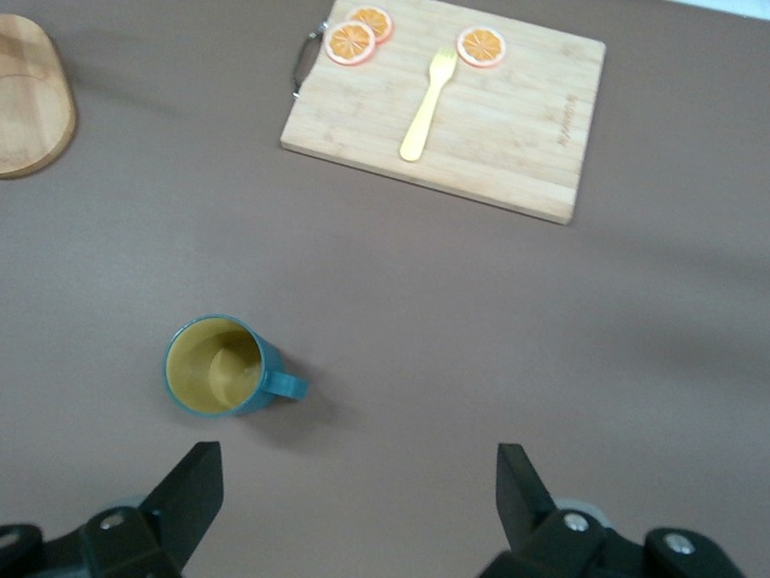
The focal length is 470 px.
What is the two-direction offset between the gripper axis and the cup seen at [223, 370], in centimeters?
Left by 15.0 centimeters / down by 3.6 centimeters
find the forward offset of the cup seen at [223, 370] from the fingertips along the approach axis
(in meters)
0.282 meters
